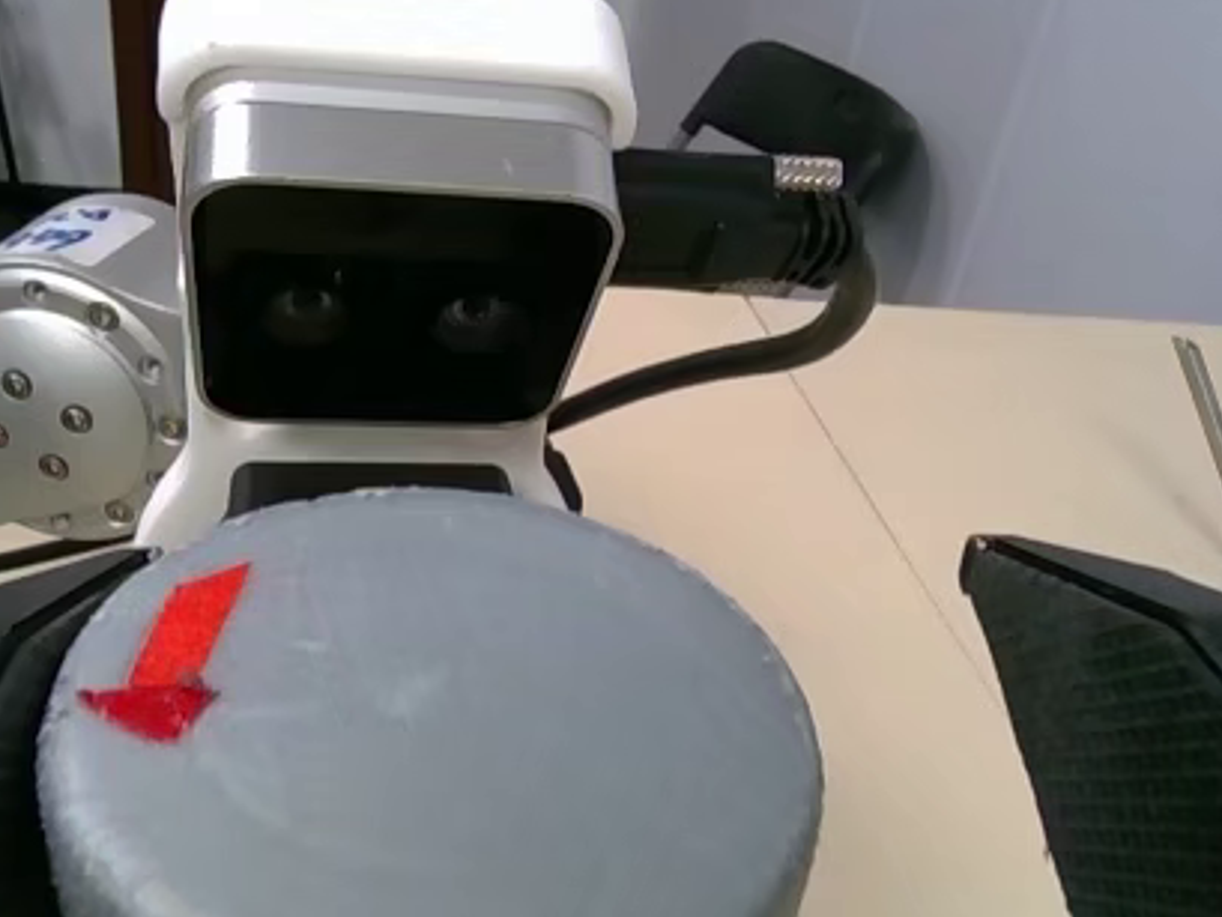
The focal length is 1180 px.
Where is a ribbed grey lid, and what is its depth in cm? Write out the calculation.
Position in the image: (470, 852)
Edges: (44, 784), (813, 839)
Size in pixels = √((813 - 44)² + (839 - 784)²) = 771 px
Real size ≈ 4.3 cm
Distance = focal length × real size / size in pixels = 1180 × 4.3 / 771 = 6.6 cm
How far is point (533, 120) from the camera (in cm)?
11.4
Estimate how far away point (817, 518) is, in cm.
49.2
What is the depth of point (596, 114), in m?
0.117
